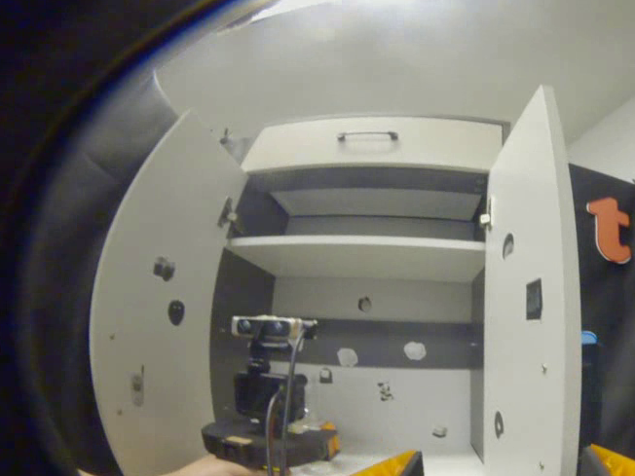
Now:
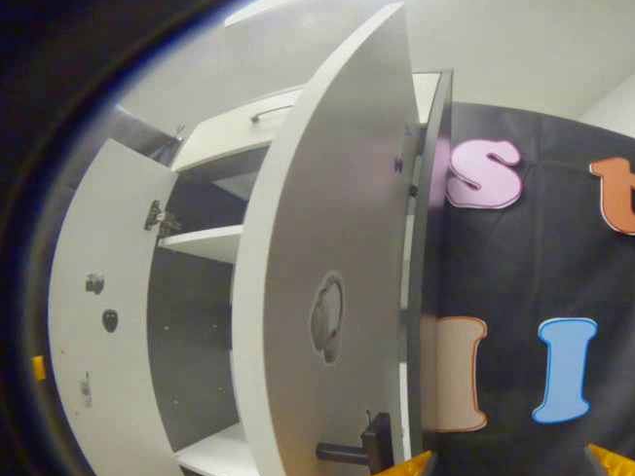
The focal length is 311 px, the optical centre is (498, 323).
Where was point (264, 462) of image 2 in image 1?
[559, 373]
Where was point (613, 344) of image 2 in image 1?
[606, 356]
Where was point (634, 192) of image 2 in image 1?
[621, 227]
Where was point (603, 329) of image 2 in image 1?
[600, 341]
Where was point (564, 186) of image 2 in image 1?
hidden
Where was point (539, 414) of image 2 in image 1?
hidden
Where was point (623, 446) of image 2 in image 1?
[622, 441]
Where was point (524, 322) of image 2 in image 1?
hidden
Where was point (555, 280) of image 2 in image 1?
hidden
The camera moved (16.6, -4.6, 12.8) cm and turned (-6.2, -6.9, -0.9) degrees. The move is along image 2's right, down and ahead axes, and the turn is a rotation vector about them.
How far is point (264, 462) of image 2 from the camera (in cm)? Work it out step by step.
Same point in image 1: (559, 373)
Lens distortion: too large to triangulate
Depth ≈ 8.9 cm
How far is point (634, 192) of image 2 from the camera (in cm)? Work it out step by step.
Same point in image 1: (621, 227)
Lens distortion: too large to triangulate
Depth ≈ 80.5 cm
